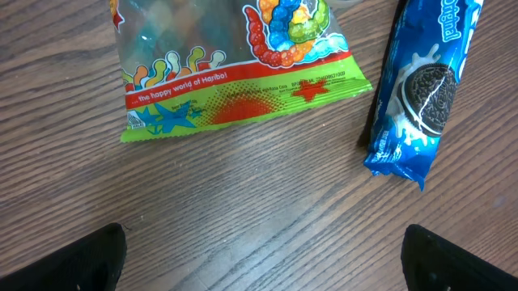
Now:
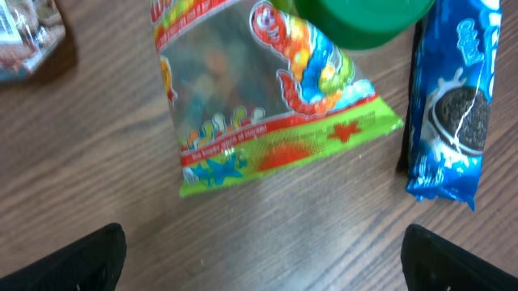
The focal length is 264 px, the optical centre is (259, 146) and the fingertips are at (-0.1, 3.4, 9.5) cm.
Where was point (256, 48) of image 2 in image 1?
out of view
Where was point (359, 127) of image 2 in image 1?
[326, 87]
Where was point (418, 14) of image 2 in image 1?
out of view
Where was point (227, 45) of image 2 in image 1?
out of view
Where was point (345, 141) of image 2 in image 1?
[309, 100]
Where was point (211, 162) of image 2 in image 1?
[160, 108]
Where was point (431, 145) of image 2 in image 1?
[395, 121]
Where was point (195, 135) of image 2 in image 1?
[144, 73]
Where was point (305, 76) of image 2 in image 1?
[275, 17]
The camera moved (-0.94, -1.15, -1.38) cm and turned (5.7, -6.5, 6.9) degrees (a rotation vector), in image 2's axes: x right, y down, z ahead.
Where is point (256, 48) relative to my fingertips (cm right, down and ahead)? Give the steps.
In image 1: out of view, so can't triangulate
Depth by eye ≈ 13.3 cm
Right of the camera = (x - centre x) * depth / focal length = (256 - 259) * 13.3 / 264 = -0.2 cm
Down from the camera = (y - centre y) * depth / focal length = (48 - 146) * 13.3 / 264 = -4.9 cm
Offset = (right, down, depth) - fingertips = (-0.2, -4.9, 13.3) - (-0.1, 3.4, 9.5) = (-0.1, -8.3, 3.8) cm
If I closed now, would that point be between the fingertips? no
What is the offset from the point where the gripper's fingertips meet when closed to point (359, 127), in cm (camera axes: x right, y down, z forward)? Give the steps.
In image 1: (326, 87)
Lens distortion: small
Corrected for the turn = (326, 87) rotated by (-5.7, 6.5, -6.9) degrees = (351, 103)
Disparity in y = 103 - 127 = -24 px
Pixels from centre = 103 - 146 = -43 px
Depth = (focal length * move down - pixels from centre * move ahead) / disparity = (264 * (-1.15) - (-43) * (-1.38)) / (-24) = (-303.6 - 59.34) / (-24) = -362.94 / (-24) = 15.1 cm
Right of the camera = (x - centre x) * depth / focal length = (359 - 259) * 15.1 / 264 = 5.7 cm
Down from the camera = (y - centre y) * depth / focal length = (127 - 146) * 15.1 / 264 = -1.1 cm
Offset = (right, down, depth) - fingertips = (5.7, -1.1, 15.1) - (-0.1, 3.4, 9.5) = (5.8, -4.5, 5.6) cm
If I closed now, would that point be between the fingertips? no
